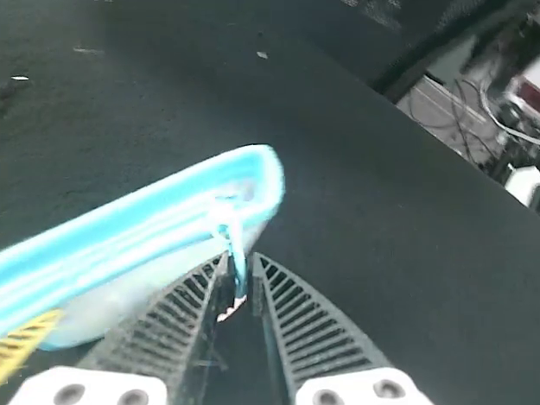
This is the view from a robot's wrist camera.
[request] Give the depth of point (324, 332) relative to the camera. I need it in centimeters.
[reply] 9.6cm.
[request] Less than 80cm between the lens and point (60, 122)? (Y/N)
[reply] Y.
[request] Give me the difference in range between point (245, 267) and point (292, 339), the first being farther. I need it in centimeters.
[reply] 4.6cm.
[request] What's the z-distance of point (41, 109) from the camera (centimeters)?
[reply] 35.9cm.
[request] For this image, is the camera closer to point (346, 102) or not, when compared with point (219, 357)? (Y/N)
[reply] N.
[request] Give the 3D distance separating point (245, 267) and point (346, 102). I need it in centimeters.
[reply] 33.6cm.
